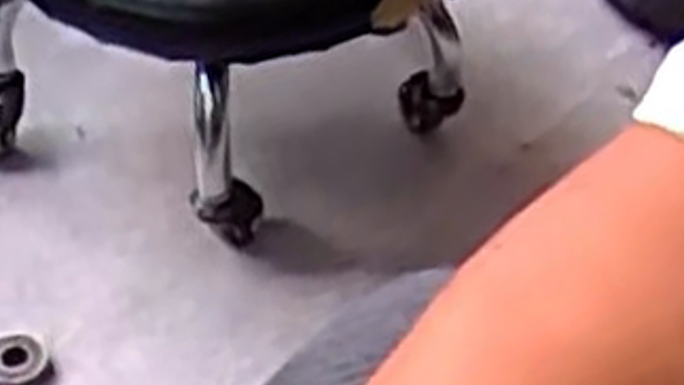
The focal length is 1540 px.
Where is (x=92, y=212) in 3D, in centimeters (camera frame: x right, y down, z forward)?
(-17.0, 1.4, 105.4)

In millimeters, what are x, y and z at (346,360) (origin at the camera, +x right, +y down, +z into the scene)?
(1, 46, 418)

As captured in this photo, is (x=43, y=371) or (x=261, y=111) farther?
(x=261, y=111)

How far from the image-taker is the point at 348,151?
3.612 ft

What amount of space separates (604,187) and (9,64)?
30.78 inches

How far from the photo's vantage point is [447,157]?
1116 mm

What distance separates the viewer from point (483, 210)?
107.5 centimetres

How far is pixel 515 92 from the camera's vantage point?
116.4cm

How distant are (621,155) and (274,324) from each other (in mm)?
651

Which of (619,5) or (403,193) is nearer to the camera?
(403,193)

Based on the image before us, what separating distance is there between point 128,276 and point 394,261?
0.585 ft

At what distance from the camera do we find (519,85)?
45.98 inches

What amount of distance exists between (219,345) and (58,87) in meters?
0.303

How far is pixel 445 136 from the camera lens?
1.123m

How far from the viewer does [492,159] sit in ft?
3.650

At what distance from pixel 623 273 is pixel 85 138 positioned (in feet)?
2.725

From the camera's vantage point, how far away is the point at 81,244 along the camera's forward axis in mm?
1027

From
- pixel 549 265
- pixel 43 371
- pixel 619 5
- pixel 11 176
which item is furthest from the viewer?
pixel 619 5

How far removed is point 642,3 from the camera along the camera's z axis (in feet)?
3.801

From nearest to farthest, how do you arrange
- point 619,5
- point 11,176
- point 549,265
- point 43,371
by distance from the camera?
point 549,265
point 43,371
point 11,176
point 619,5

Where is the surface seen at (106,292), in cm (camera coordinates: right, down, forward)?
(-15.2, 6.5, 99.8)

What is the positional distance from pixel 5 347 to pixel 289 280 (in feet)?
0.624
